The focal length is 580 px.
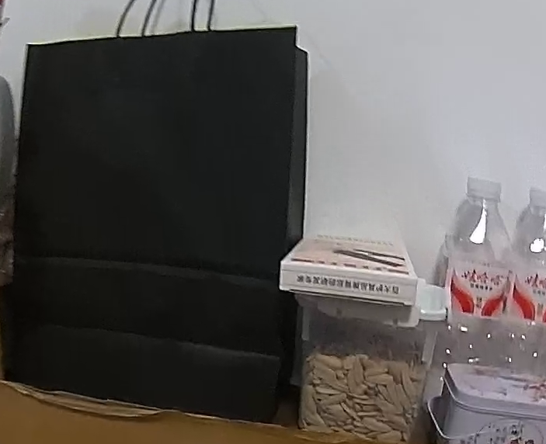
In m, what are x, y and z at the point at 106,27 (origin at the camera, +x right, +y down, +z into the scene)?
(-0.166, -0.216, 0.577)

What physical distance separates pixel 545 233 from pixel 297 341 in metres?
0.256

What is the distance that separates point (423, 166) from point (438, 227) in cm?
6.0

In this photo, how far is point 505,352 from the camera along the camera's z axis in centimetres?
49.2

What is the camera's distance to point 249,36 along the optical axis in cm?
44.0

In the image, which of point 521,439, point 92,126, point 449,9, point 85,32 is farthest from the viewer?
point 85,32

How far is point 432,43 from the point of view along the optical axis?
0.531 meters

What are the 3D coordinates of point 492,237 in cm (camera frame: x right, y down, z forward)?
(20.0, 0.5, 50.5)

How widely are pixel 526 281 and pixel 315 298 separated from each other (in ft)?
0.679

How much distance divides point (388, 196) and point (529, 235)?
139 millimetres

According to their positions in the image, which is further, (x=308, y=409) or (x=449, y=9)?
(x=449, y=9)

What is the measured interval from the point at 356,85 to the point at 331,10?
8.0 centimetres

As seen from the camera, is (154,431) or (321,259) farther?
(321,259)

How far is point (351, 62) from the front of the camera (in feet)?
1.790

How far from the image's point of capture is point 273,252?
45.0 cm

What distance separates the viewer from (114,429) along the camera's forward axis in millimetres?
327

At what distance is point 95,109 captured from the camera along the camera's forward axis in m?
0.480

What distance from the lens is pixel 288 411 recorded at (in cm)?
47.7

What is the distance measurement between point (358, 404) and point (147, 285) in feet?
0.653

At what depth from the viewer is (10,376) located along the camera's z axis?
0.505 metres

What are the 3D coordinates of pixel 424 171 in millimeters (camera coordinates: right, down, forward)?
(145, -54, 544)

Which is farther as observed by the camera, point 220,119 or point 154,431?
point 220,119

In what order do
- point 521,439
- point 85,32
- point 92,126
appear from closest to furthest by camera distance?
point 521,439
point 92,126
point 85,32
